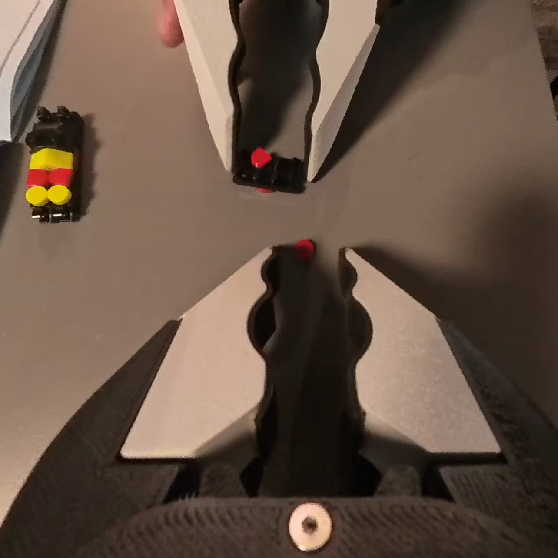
Q: If you measured from the camera, how much farther would point (x=95, y=287) be than point (x=190, y=466)? No need to be exact.
A: Depth difference is 9 centimetres.
Q: Find the depth of the loose red round stud at (x=303, y=248). No need to be exact.
A: I'd estimate 15 centimetres.
Q: Estimate the distance between the camera and the plate at (x=282, y=171). No need to be exact.
A: 16 centimetres, roughly.
Q: Which object lies further away from the lens, point (x=62, y=111) or point (x=95, y=463)?
A: Point (x=62, y=111), by depth.
Q: Tell me the distance from the camera to point (x=512, y=436). No need to be exact.
A: 6 centimetres.
Q: Let me know the depth of point (x=361, y=444). No need to be exact.
A: That's 7 centimetres.
Q: Looking at this photo, what's the depth of point (x=503, y=101)? No need to be exact.
A: 18 centimetres or so.
